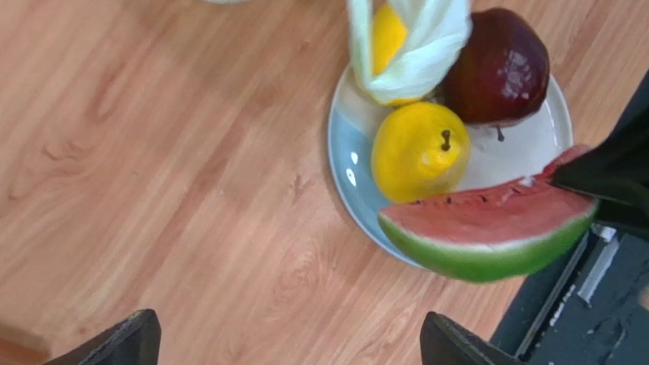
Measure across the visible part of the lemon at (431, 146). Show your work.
Physical size ~ 7.0 cm
Opposite edges: (371, 161), (469, 138)
Size in pixels = sqrt((469 - 371)**2 + (161 - 138)**2) = 101 px
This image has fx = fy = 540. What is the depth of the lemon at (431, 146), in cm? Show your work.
Distance = focal length * physical size / size in pixels = 540 * 7.0 / 101 = 37.4 cm
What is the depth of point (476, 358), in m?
0.112
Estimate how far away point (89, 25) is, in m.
0.400
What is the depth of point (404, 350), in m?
0.440
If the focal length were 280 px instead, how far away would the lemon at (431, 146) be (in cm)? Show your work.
Distance = focal length * physical size / size in pixels = 280 * 7.0 / 101 = 19.4 cm
